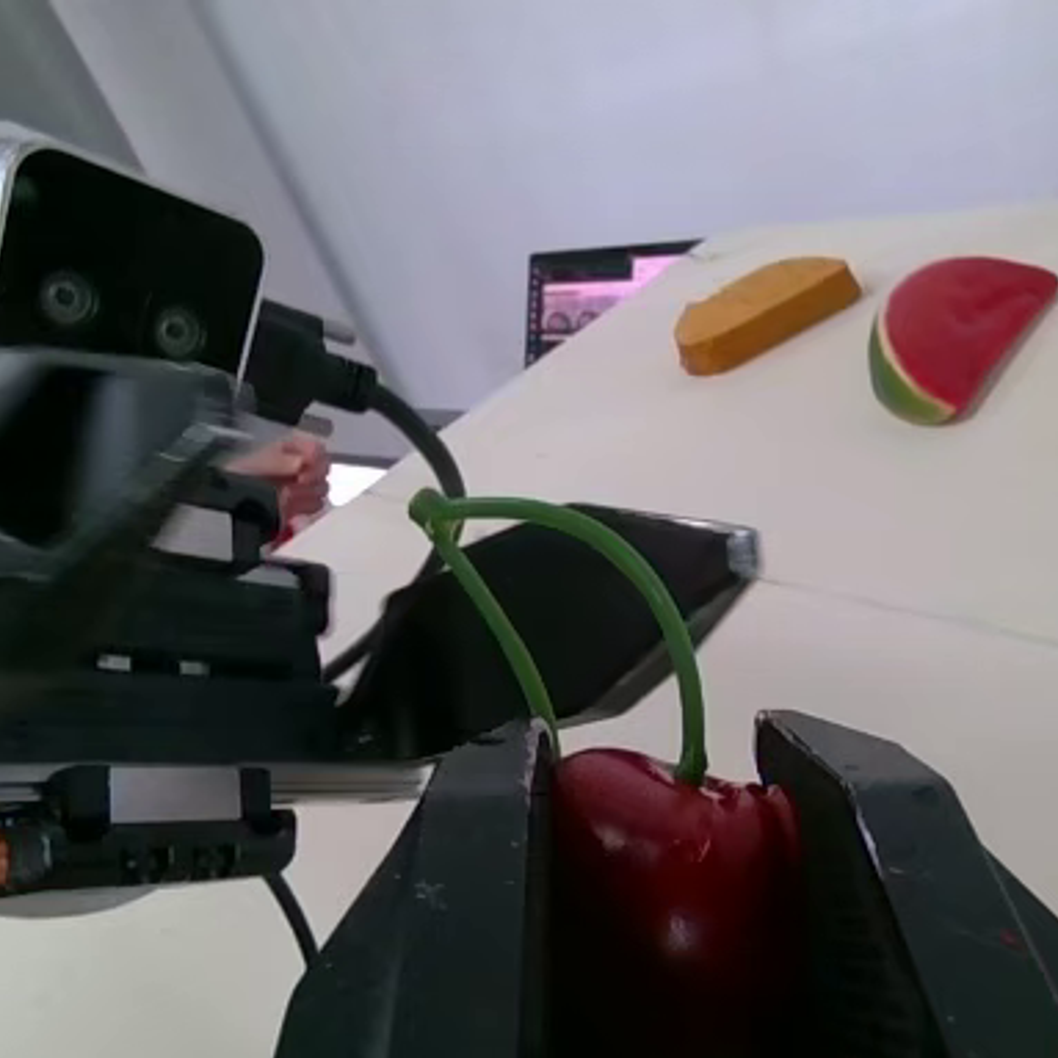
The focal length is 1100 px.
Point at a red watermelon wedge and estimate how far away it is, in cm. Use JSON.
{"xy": [954, 330], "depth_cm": 53.1}
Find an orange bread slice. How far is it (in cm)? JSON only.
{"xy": [769, 313], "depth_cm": 65.1}
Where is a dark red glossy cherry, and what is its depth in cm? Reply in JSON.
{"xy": [675, 943], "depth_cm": 7.9}
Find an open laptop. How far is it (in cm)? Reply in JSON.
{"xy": [598, 277], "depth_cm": 108.3}
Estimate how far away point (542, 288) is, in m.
1.146
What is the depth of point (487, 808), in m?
0.078
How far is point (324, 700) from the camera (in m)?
0.167
